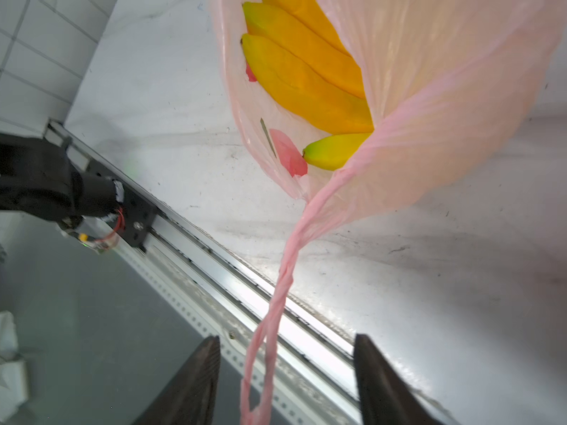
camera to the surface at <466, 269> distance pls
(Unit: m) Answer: About 0.213 m.
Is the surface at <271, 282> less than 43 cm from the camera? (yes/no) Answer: Yes
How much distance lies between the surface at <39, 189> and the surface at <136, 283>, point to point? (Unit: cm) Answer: Roughly 16.4 cm in a straight line.
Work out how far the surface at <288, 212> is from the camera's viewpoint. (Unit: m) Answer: Roughly 0.289 m from the viewpoint.
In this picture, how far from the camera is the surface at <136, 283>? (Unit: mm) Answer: Somewhere near 365 mm.
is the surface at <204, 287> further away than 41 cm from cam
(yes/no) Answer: No
